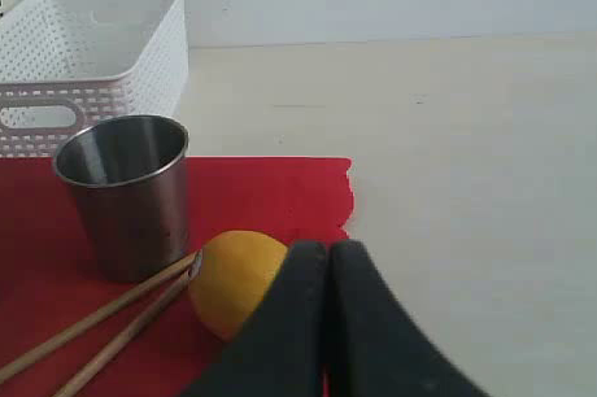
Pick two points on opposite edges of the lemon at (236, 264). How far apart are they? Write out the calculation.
Physical size ~ 5.2 cm
Endpoints: (203, 322), (256, 232)
Size in pixels = sqrt((256 - 203)**2 + (322 - 232)**2) = 104 px
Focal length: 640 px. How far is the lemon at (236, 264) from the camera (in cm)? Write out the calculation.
Distance = focal length * physical size / size in pixels = 640 * 5.2 / 104 = 32.0 cm
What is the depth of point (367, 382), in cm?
7.3
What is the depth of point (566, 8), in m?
0.67
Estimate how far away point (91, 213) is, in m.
0.35
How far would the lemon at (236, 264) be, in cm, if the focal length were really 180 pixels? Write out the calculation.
Distance = focal length * physical size / size in pixels = 180 * 5.2 / 104 = 9.0 cm
